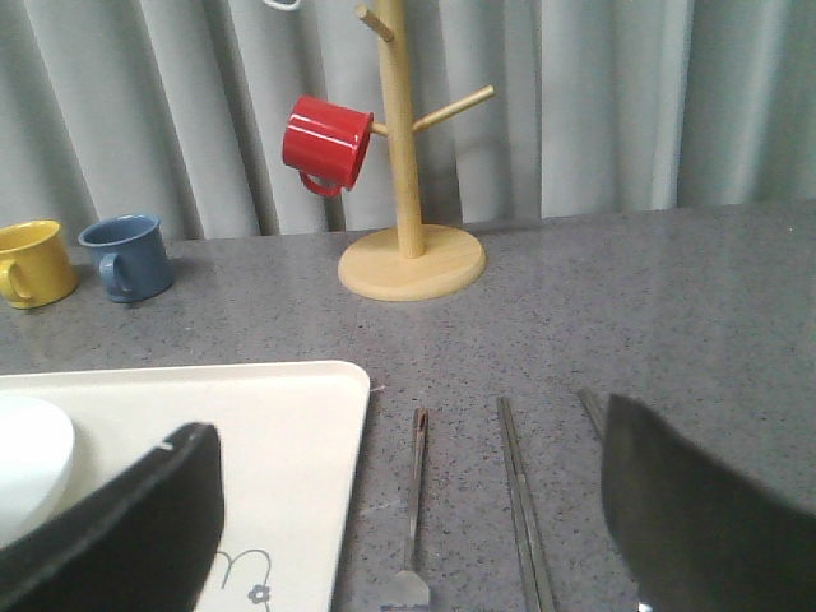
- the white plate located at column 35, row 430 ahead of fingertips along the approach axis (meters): 0.281
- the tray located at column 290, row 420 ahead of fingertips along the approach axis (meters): 0.282
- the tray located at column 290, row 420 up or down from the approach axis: down
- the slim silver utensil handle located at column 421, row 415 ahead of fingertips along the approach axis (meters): 0.274
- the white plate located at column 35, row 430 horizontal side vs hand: left
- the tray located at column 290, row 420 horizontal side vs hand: left
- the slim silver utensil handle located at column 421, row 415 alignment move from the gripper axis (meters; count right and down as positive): (0.007, 0.159)
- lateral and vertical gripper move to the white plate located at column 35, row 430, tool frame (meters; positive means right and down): (-0.263, 0.176)
